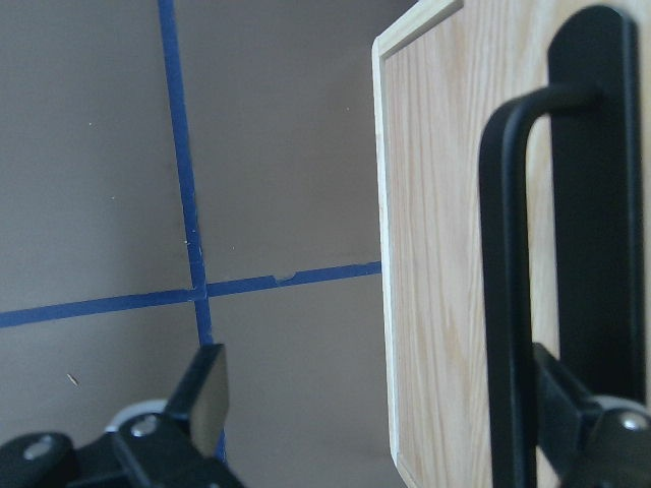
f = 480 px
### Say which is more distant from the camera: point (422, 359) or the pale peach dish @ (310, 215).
Can't see any pale peach dish

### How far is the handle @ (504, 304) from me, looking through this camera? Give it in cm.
13.1 cm

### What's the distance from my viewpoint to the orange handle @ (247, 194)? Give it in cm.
No orange handle visible

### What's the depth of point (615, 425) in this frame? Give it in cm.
10.0 cm

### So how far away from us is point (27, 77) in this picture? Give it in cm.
30.3 cm

